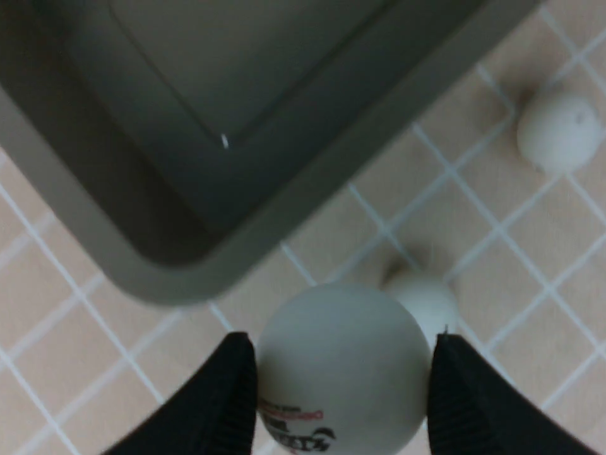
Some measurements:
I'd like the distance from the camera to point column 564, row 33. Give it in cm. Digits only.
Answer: 31.1
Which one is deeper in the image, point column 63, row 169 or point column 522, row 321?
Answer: point column 522, row 321
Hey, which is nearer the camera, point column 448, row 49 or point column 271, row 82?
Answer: point column 448, row 49
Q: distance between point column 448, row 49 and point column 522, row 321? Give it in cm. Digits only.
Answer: 15.5
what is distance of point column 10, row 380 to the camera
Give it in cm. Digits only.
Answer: 29.6
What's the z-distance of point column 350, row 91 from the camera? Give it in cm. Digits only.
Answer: 30.7
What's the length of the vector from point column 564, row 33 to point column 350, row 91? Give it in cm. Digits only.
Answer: 12.4
